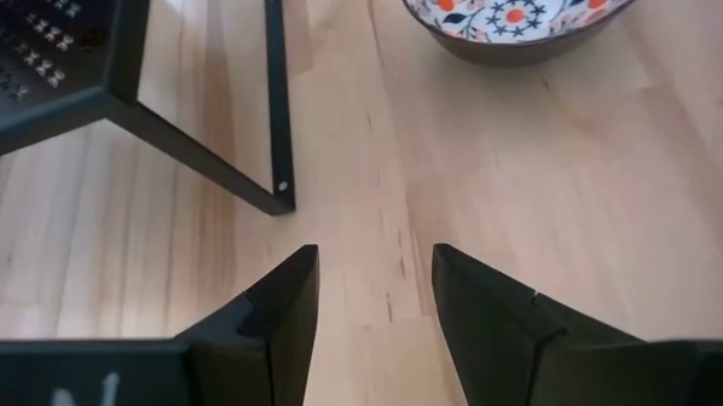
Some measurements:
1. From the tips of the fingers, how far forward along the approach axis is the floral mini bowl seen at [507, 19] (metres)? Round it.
To be level with the floral mini bowl seen at [507, 19], the gripper must still advance 0.15 m.
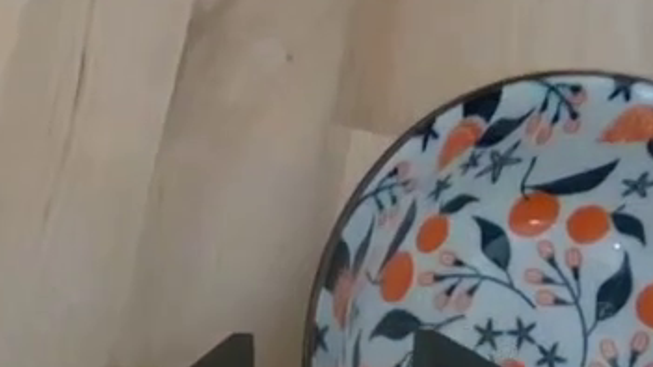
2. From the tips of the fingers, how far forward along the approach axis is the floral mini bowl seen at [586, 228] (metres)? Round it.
To be level with the floral mini bowl seen at [586, 228], the gripper must still advance 0.05 m.
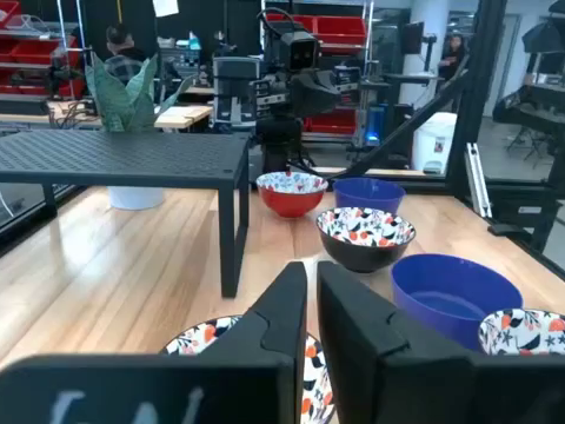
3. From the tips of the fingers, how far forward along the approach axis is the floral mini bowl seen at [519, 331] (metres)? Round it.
To be level with the floral mini bowl seen at [519, 331], the gripper must still advance 0.16 m.
